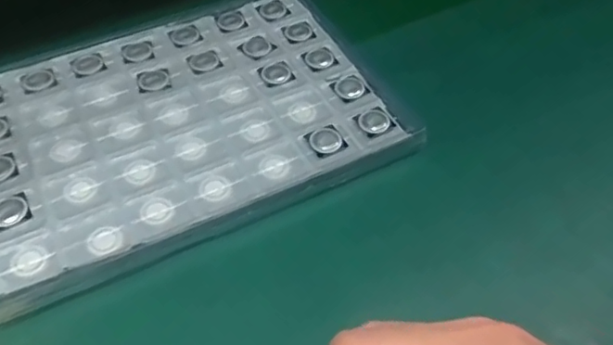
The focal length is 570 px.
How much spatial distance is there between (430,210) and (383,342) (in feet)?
0.853

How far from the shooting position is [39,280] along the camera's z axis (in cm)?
35.6

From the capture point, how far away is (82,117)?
0.447 metres

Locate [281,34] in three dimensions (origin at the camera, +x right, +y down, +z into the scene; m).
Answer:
(-0.022, -0.123, 0.514)

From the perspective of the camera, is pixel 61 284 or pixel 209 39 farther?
pixel 209 39

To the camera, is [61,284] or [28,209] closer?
[61,284]

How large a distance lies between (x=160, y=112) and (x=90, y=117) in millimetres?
53

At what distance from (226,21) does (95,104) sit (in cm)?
14.3

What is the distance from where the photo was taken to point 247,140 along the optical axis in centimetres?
43.1

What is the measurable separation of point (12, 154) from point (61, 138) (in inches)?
1.37

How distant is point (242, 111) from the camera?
0.450 metres

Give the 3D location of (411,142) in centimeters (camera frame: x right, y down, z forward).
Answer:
(7.8, -2.3, 42.6)

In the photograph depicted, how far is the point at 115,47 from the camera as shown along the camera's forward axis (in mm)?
506

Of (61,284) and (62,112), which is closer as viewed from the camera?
(61,284)

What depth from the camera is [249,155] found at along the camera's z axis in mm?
423

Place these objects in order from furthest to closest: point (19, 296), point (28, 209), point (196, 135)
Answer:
point (196, 135) > point (28, 209) > point (19, 296)

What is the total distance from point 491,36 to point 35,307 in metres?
0.488

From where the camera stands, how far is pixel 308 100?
1.509ft

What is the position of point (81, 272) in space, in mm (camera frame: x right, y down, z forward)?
(-139, 62, 359)

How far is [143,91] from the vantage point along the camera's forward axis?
46.6 centimetres

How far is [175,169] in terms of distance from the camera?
41.4 centimetres

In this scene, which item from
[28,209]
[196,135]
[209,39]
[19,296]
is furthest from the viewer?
[209,39]

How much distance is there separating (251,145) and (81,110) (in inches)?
5.49
